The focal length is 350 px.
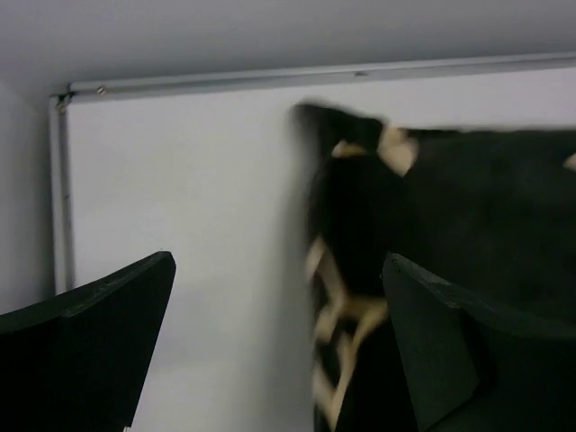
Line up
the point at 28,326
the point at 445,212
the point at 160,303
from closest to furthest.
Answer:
the point at 28,326 < the point at 160,303 < the point at 445,212

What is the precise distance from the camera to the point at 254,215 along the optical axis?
1.335 feet

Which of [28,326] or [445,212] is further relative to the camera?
[445,212]

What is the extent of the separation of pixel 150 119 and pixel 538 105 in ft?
1.666

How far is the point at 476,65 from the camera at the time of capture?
48.3cm

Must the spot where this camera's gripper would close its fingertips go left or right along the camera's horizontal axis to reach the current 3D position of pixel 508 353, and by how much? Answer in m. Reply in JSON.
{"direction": "right", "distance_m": 0.046}

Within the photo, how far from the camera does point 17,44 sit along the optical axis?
0.379m

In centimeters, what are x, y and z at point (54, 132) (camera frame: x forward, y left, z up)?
(41.0, 27.8, 10.4)

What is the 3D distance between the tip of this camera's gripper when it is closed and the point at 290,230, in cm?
25.7

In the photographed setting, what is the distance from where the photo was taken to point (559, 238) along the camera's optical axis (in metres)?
0.382

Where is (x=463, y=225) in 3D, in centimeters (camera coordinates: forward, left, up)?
(37.3, -18.4, -0.5)

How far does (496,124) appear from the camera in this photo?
1.503 feet

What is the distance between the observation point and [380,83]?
0.456m

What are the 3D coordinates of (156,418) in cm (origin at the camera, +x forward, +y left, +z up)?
(35.6, 13.8, -20.2)

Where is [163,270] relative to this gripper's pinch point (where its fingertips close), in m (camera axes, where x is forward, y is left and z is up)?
(-0.008, 0.046, -0.004)

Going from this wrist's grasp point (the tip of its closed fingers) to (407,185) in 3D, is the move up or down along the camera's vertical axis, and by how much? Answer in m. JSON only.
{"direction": "up", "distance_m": 0.054}

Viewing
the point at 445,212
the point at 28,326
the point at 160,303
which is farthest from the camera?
the point at 445,212

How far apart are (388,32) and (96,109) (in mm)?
388

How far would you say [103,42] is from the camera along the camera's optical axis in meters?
0.398

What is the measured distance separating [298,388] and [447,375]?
0.319m

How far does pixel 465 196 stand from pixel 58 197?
455 mm

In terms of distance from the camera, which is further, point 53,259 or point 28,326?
point 53,259

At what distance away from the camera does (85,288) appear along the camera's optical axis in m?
0.102

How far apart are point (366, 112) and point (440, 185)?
0.444 feet

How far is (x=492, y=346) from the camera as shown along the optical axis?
0.225ft

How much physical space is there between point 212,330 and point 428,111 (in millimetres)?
378

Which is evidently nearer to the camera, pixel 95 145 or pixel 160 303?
pixel 160 303
